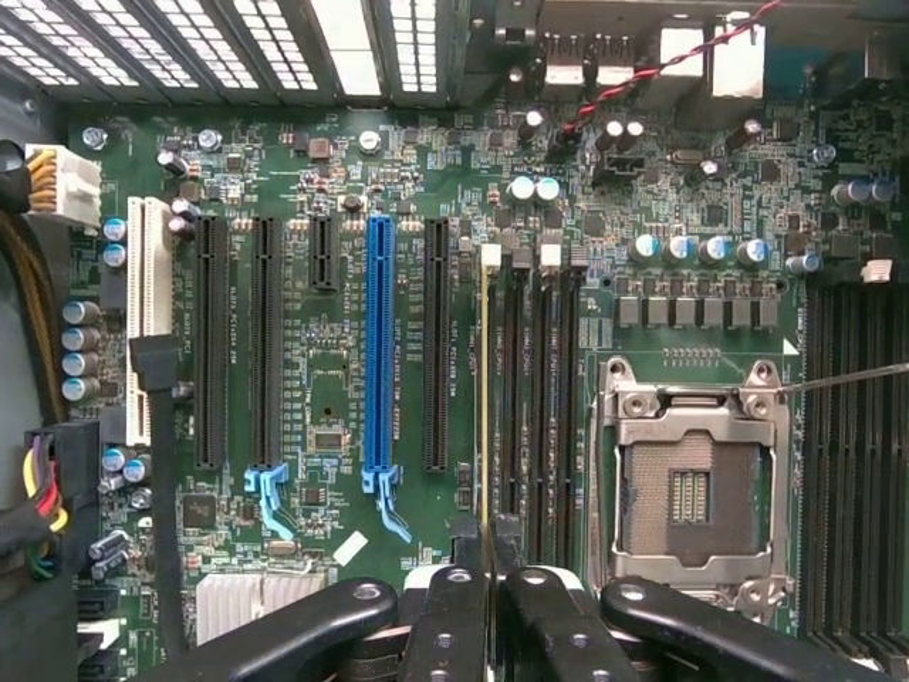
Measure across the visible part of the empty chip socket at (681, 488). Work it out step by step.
Real size ≈ 6.7 cm
Opposite edges: (614, 488), (789, 490)
Size in pixels = √((789 − 614)² + (490 − 488)²) = 175 px
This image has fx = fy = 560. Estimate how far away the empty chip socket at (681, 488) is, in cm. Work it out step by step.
Distance from the camera = focal length × real size ÷ size in pixels = 560 × 6.7 ÷ 175 = 21.4 cm
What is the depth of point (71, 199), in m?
0.19
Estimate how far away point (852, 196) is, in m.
0.20
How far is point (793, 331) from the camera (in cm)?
21.0
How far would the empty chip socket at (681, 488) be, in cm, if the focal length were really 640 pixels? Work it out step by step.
Distance from the camera = focal length × real size ÷ size in pixels = 640 × 6.7 ÷ 175 = 24.5 cm
